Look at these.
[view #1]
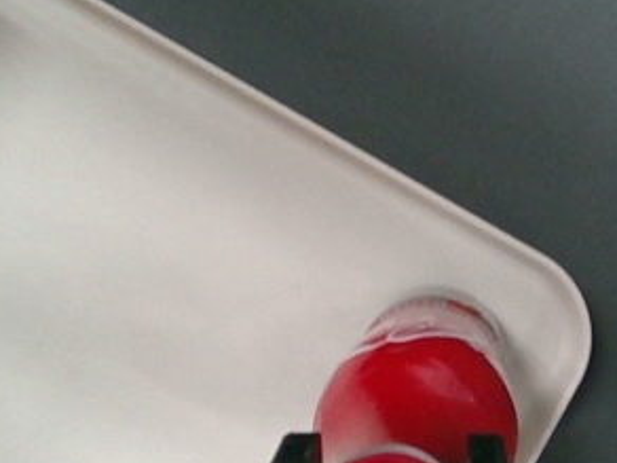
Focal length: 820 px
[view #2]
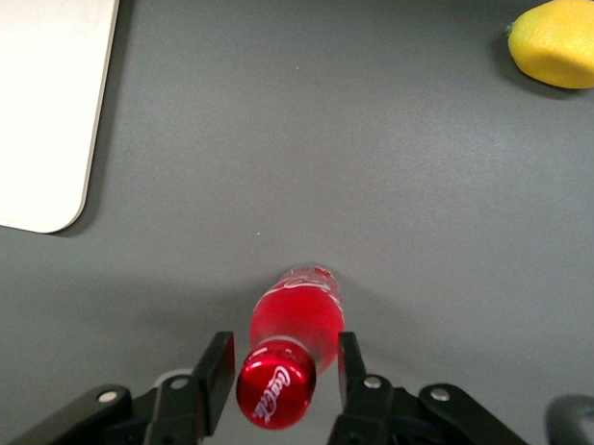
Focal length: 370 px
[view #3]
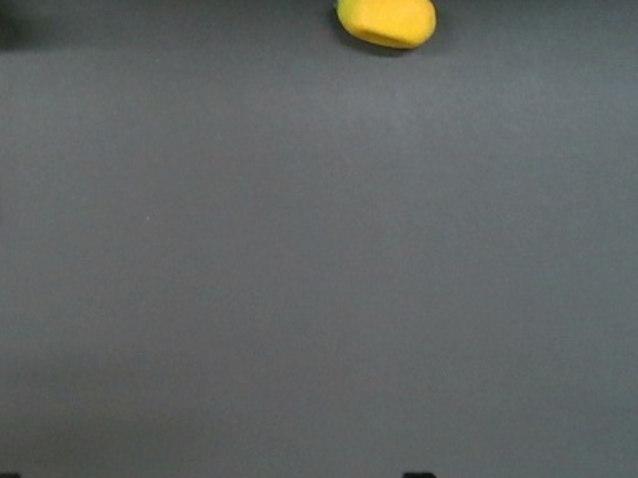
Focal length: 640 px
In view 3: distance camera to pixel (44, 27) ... 562 mm
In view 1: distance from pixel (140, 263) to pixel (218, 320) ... 39 mm
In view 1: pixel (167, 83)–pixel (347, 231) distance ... 96 mm
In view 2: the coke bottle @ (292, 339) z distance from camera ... 143 mm
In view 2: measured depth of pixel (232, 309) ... 316 mm
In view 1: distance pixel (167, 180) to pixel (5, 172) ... 66 mm
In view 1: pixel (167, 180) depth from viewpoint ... 338 mm
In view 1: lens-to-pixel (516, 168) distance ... 319 mm
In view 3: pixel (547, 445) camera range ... 660 mm
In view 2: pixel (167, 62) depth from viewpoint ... 320 mm
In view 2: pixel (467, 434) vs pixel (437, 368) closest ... Pixel (467, 434)
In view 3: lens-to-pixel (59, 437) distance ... 599 mm
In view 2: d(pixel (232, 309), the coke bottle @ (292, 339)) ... 184 mm
